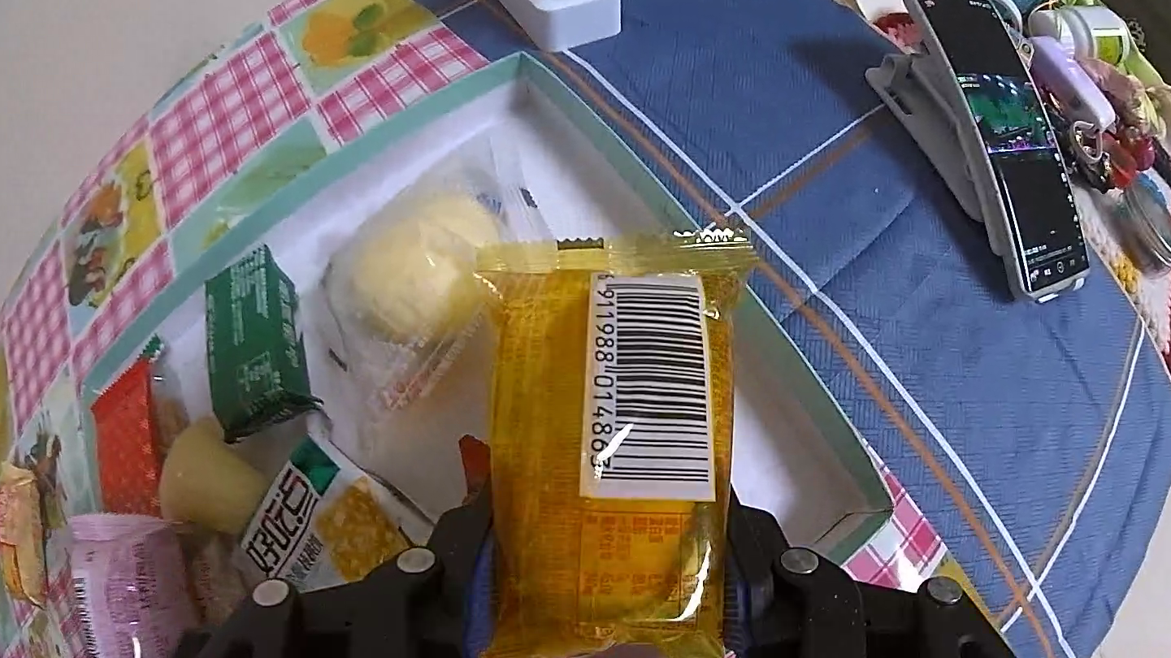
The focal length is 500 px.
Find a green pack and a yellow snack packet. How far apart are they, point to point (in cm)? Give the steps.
Green pack: at (260, 387), depth ≈ 15.2 cm
Yellow snack packet: at (613, 373), depth ≈ 9.5 cm
Gap in the image plane ≈ 12.8 cm
Depth gap = 15.2 − 9.5 = 5.7 cm
Total distance = √(gap in the image plane² + depth gap²) = √(12.8² + 5.7²) = 14.0 cm
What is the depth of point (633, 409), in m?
0.092
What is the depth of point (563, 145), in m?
0.205
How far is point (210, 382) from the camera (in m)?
0.155
